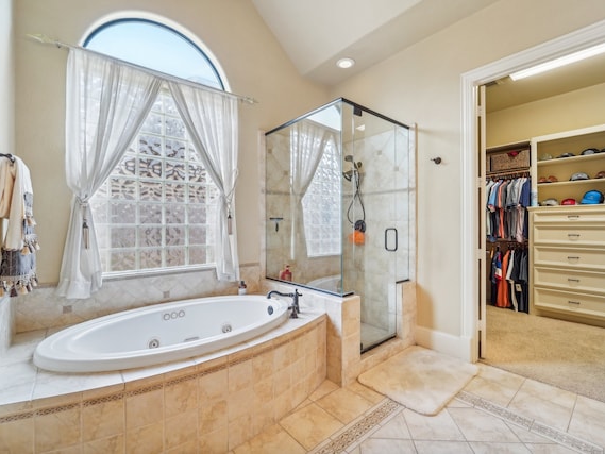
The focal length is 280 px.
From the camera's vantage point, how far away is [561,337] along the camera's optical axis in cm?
276

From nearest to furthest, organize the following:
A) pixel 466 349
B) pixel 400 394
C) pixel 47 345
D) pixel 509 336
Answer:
1. pixel 47 345
2. pixel 400 394
3. pixel 466 349
4. pixel 509 336

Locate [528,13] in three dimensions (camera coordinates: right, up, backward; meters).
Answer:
(1.67, 1.57, -2.00)

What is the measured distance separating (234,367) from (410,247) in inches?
76.4

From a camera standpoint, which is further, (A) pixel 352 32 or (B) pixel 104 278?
(A) pixel 352 32

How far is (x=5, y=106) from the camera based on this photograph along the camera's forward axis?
67.2 inches

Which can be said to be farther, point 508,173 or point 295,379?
point 508,173

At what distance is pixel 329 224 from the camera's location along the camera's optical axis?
2.69 metres

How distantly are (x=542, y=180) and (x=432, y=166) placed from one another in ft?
6.90

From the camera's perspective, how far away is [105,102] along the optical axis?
213cm

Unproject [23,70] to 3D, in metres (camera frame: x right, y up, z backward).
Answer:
(-1.83, 1.03, -1.93)

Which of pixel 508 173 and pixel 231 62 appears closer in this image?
pixel 231 62

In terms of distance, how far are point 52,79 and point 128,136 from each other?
55 centimetres

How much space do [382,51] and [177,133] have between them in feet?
7.03

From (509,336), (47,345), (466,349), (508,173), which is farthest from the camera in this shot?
(508,173)

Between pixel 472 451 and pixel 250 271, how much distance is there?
2.16 m

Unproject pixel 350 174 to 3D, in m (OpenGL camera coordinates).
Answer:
(0.45, 0.48, -2.58)

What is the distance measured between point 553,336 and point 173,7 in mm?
4809

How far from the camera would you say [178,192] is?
2.53 meters

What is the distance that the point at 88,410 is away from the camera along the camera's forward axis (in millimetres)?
1188

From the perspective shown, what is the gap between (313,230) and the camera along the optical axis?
2.95 metres

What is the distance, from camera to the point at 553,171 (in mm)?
3522

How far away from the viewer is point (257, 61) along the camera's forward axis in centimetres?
301
